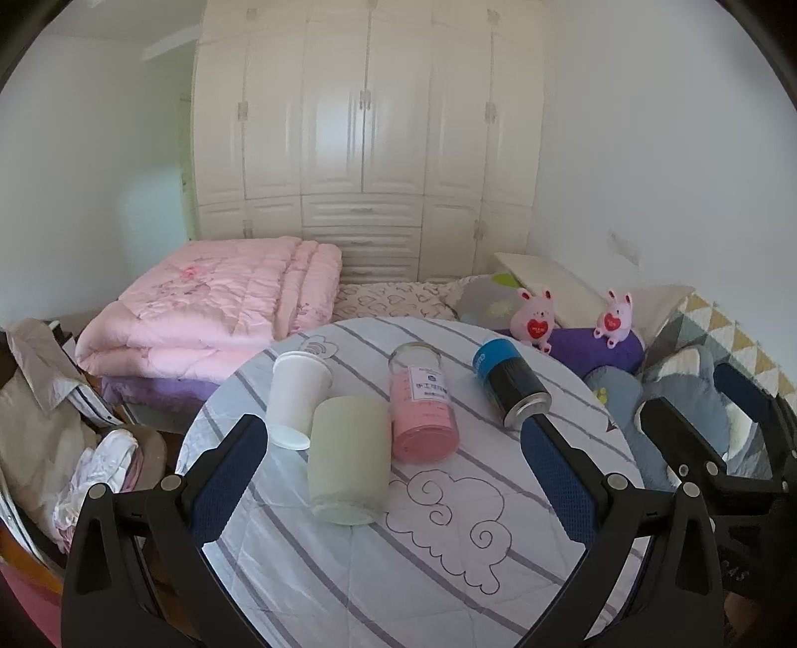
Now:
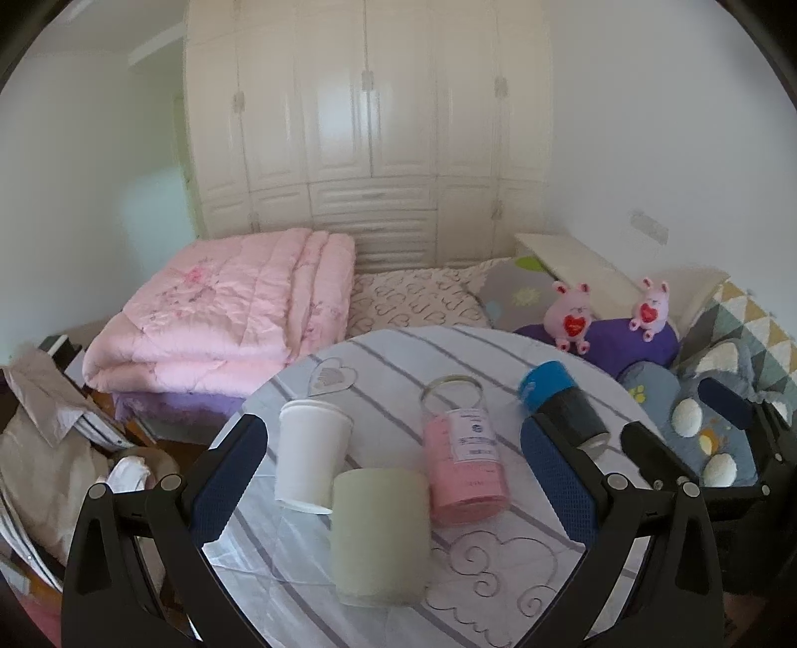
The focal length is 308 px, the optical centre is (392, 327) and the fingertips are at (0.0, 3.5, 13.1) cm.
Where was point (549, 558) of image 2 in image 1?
[498, 498]
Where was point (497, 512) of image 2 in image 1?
[449, 453]
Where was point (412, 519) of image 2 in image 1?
[375, 441]
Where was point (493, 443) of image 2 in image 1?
[445, 392]
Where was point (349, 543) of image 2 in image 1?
[322, 454]
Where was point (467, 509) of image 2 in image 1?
[423, 446]
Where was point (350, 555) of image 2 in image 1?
[323, 463]
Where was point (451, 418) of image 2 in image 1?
[411, 370]
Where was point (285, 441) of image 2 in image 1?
[275, 387]
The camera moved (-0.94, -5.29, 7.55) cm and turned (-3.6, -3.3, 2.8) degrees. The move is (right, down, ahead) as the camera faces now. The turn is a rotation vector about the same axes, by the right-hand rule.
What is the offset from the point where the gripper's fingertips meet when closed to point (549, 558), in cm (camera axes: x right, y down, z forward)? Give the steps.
Match in image 1: (498, 498)
Lens distortion: too large to triangulate
Depth by eye: about 18.1 cm
Right of the camera: about 13.6 cm
Down from the camera: about 19.8 cm
From the fingertips = (right, down, depth) - fingertips = (13.6, 19.8, 18.1) - (0.0, 3.5, 13.1) = (13.6, 16.3, 5.0) cm
If I closed now, would that point be between the fingertips? no
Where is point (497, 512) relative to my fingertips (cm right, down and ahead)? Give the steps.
Match in image 1: (449, 453)
Lens distortion: too large to triangulate
Depth by eye: about 21.0 cm
Right of the camera: about 8.7 cm
Down from the camera: about 15.2 cm
From the fingertips = (right, down, depth) - fingertips = (8.7, 15.2, 21.0) - (0.0, 3.5, 13.1) = (8.7, 11.7, 7.9) cm
If I closed now, would that point be between the fingertips? no
